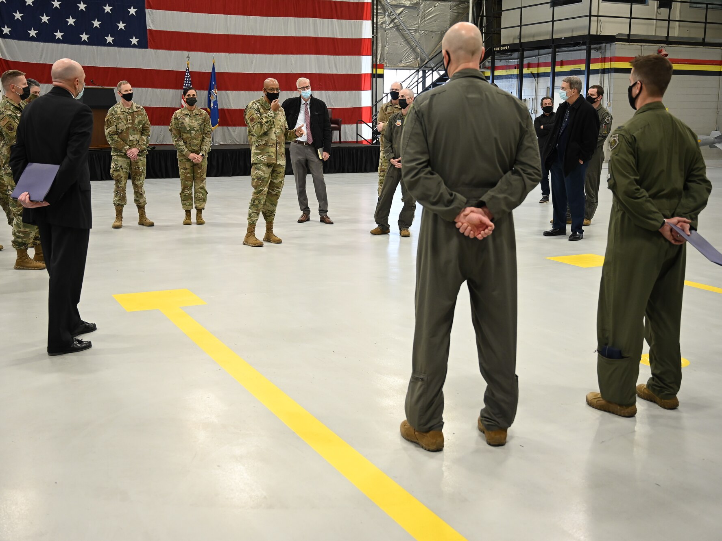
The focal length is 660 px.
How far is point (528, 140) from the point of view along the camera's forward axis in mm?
2653

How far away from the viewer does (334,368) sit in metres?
3.70

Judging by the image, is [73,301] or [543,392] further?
[73,301]

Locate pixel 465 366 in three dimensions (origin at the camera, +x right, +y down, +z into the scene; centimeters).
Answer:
(59, 54, 376)

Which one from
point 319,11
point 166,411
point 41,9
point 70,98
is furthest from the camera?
point 319,11

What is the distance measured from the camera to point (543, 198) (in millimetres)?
11440

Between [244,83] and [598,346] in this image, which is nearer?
[598,346]

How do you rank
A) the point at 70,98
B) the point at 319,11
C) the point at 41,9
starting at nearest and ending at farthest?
the point at 70,98 < the point at 41,9 < the point at 319,11

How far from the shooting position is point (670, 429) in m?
3.00

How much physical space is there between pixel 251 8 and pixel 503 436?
53.4 feet

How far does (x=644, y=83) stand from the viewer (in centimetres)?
297

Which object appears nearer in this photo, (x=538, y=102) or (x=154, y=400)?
(x=154, y=400)

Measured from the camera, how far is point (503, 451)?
2.78m

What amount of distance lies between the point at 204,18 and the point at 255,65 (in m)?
1.65

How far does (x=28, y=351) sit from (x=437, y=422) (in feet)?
8.60

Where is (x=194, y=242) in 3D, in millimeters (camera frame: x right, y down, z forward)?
(-1907, -326, 7541)

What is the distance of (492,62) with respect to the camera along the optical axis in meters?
19.6

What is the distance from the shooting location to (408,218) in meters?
7.98

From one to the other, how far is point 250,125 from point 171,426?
4769mm

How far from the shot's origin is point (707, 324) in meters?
4.56

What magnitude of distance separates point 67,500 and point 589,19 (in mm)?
17017

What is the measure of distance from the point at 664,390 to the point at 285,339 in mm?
2177

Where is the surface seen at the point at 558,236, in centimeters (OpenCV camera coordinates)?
(240, -41, 809)
